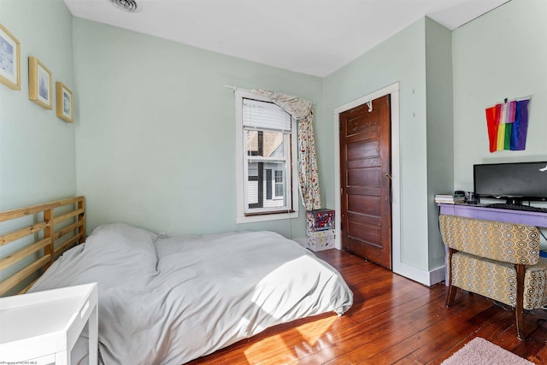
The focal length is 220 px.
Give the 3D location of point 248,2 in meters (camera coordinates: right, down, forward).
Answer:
(-0.24, -1.70, 2.07)

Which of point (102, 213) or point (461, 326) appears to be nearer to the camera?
point (461, 326)

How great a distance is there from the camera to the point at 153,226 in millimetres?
2523

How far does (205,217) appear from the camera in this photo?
9.16 feet

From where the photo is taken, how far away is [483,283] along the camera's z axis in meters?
1.68

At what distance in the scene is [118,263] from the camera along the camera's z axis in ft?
4.99

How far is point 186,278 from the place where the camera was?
4.99 feet

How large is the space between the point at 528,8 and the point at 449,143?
1285 millimetres

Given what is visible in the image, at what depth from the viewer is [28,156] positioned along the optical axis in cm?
149

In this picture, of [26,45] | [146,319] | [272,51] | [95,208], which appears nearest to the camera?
[146,319]

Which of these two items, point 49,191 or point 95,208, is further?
point 95,208

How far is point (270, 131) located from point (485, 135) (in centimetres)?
247

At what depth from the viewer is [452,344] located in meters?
1.47

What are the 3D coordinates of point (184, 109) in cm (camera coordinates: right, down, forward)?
(-110, -89, 268)

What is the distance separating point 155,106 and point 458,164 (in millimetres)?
3548

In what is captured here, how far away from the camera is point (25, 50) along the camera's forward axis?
147 centimetres

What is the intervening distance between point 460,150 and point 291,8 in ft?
7.82

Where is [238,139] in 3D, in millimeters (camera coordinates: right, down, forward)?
(-471, -582, 2969)

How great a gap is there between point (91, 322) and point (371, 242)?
2868 millimetres

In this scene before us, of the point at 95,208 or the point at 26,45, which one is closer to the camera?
the point at 26,45

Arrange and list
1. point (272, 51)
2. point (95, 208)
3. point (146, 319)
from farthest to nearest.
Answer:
point (272, 51) > point (95, 208) > point (146, 319)

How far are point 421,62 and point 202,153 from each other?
267cm

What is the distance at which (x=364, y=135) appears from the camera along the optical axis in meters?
2.94
